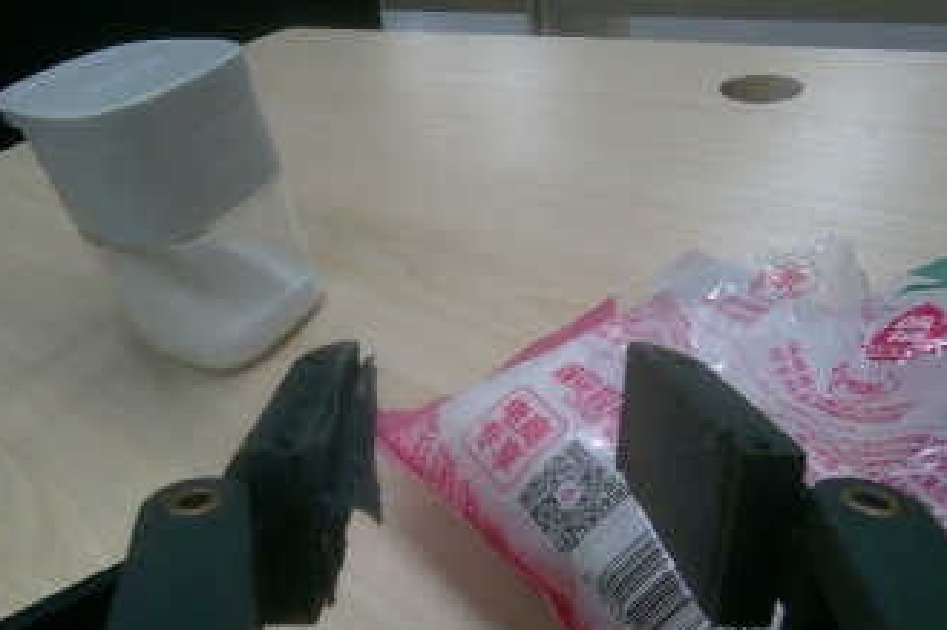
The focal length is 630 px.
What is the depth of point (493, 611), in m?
0.174
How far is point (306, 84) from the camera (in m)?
0.551
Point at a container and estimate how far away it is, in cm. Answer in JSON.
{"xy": [139, 122], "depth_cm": 19.9}
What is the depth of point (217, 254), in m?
0.239
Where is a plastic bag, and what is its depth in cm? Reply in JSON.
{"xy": [893, 372], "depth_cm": 18.0}
